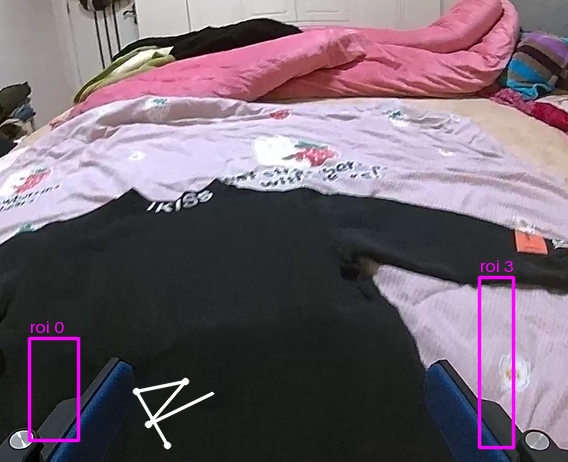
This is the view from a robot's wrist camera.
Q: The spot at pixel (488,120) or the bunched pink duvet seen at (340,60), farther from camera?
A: bunched pink duvet seen at (340,60)
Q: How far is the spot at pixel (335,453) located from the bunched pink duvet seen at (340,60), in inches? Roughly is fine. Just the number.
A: 44
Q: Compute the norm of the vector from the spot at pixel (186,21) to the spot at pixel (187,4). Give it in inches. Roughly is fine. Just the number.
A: 6
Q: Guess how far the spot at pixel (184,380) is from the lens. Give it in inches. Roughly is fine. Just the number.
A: 9
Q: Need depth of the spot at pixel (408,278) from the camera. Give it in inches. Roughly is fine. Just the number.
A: 13
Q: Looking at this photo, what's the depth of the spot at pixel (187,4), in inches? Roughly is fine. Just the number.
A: 89
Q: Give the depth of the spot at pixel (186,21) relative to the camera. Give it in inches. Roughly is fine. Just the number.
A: 92
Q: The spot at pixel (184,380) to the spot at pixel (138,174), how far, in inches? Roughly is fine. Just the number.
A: 17
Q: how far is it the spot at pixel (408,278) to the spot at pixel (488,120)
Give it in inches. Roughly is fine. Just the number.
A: 33
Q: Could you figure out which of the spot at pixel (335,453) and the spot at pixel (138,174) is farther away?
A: spot at pixel (138,174)
